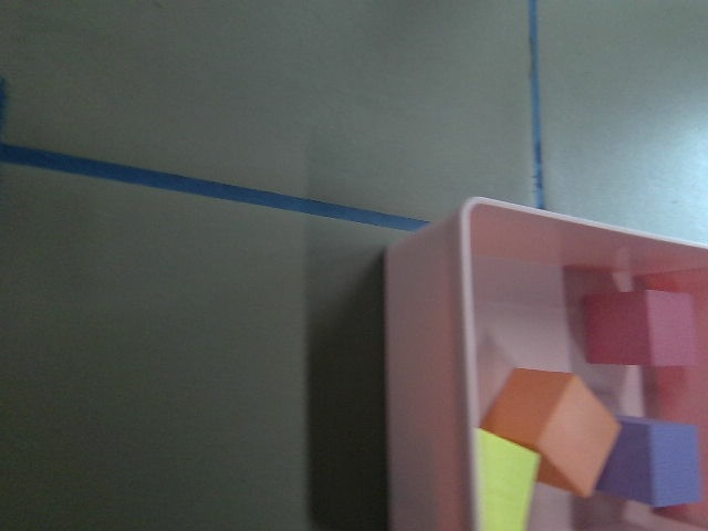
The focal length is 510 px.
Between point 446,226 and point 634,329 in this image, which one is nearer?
point 446,226

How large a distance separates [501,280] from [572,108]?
19.8 cm

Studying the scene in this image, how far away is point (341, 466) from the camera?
0.34m

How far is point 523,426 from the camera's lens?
1.185ft

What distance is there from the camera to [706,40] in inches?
24.54

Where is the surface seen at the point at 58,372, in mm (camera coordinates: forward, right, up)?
(276, -159, -56)

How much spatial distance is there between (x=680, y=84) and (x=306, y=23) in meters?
0.46

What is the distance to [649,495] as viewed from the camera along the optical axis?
15.31 inches

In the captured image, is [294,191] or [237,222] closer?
[237,222]

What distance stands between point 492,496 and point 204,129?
29.3 cm

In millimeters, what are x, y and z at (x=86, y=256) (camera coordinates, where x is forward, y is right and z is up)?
(289, -150, 7)

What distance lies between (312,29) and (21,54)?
186 mm

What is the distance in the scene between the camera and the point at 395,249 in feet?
1.19

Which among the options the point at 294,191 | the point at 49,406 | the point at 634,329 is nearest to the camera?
the point at 49,406

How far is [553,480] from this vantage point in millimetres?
368

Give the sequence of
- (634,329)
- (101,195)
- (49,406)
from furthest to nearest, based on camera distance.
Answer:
(634,329) > (101,195) > (49,406)

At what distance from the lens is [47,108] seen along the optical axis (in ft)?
0.94

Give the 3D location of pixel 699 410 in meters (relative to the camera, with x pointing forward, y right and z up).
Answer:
(0.464, 0.313, -0.129)

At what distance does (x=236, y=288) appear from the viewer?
12.77 inches

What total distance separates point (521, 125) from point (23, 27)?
377 mm

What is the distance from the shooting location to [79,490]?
274 mm

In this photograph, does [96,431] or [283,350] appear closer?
[96,431]

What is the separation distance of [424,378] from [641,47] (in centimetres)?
47.5
